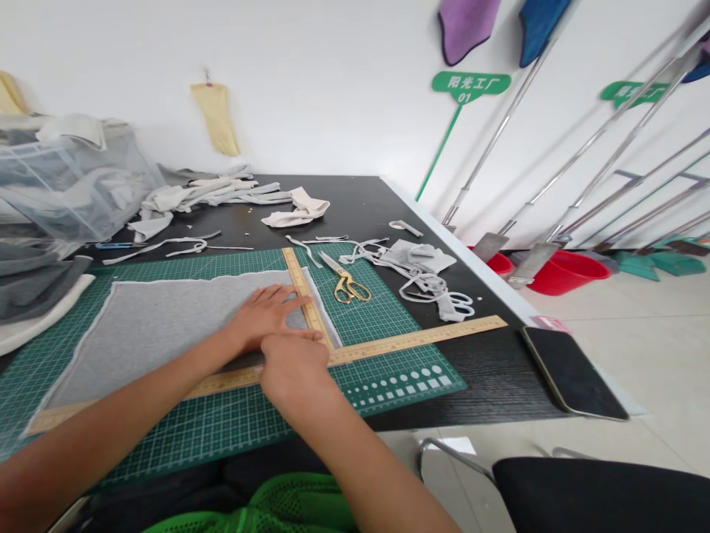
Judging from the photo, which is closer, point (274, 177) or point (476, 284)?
point (476, 284)

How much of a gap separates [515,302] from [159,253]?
0.814 metres

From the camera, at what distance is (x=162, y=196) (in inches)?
24.73

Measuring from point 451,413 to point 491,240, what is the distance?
4.787ft

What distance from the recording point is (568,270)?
1.686 metres

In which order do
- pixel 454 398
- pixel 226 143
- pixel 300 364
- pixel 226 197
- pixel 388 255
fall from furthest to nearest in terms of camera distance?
pixel 226 143, pixel 226 197, pixel 388 255, pixel 454 398, pixel 300 364

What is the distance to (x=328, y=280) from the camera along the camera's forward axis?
0.485 metres

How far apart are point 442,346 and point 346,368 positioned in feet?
0.550

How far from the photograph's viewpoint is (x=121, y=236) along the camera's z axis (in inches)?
20.61

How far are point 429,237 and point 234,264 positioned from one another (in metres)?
0.555

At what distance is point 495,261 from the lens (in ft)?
5.373

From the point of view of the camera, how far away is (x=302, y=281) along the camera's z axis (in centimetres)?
46.7

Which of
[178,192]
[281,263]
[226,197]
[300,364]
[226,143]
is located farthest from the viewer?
[226,143]

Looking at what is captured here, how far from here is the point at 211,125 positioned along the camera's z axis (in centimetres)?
85.3

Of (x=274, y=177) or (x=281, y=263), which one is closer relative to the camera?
(x=281, y=263)

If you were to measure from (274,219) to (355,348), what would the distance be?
50.4 centimetres

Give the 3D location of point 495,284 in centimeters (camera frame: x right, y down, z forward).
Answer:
(31.1, 5.4, 57.3)

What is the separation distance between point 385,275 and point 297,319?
0.779 ft

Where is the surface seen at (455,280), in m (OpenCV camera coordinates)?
(0.225, 0.043, 0.569)

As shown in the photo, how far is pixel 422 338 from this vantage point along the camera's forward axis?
395 mm

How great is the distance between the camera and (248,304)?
37.0 cm

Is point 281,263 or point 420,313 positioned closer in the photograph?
point 420,313

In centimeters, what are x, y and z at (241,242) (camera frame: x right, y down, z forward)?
(-30.5, -8.3, 56.6)
